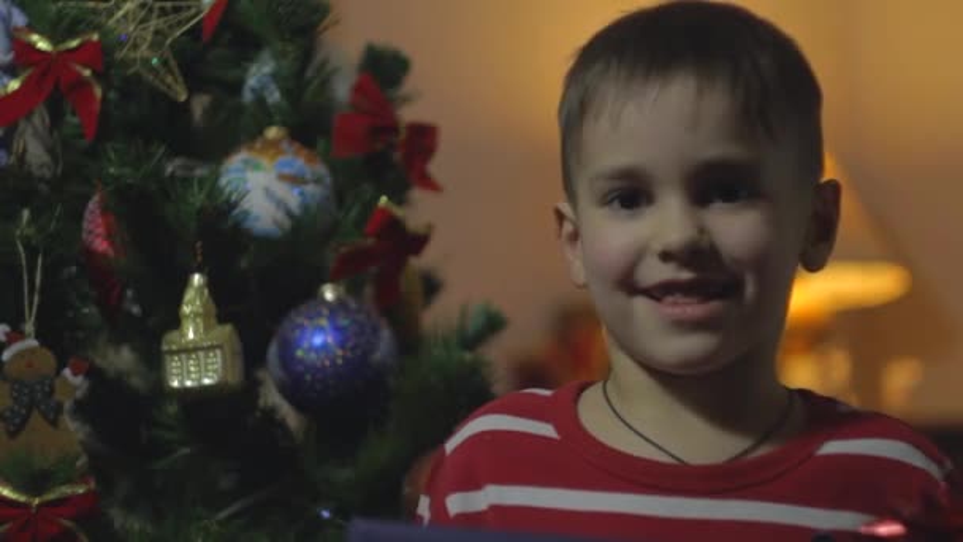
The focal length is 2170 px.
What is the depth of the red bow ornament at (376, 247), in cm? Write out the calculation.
Opposite edges: (384, 195), (334, 281)
True span ~ 7.4 cm
Span in pixels = sqrt((384 - 334)**2 + (281 - 195)**2) = 99 px
Distance from the camera = focal length * true span / span in pixels = 2170 * 7.4 / 99 = 162.2 cm
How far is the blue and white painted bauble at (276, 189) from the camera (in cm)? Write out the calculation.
Opposite edges: (258, 136), (325, 225)
True span ~ 8.2 cm
Span in pixels = sqrt((325 - 258)**2 + (225 - 136)**2) = 111 px
Distance from the camera = focal length * true span / span in pixels = 2170 * 8.2 / 111 = 160.3 cm
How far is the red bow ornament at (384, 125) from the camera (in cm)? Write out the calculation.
Opposite edges: (360, 73), (440, 191)
True span ~ 11.0 cm
Span in pixels = sqrt((440 - 360)**2 + (191 - 73)**2) = 143 px
Distance from the camera = focal length * true span / span in pixels = 2170 * 11.0 / 143 = 166.9 cm
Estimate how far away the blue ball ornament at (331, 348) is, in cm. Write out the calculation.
Opposite edges: (282, 396), (379, 316)
True span ~ 9.2 cm
Span in pixels = sqrt((379 - 282)**2 + (396 - 316)**2) = 126 px
Distance from the camera = focal length * true span / span in pixels = 2170 * 9.2 / 126 = 158.4 cm
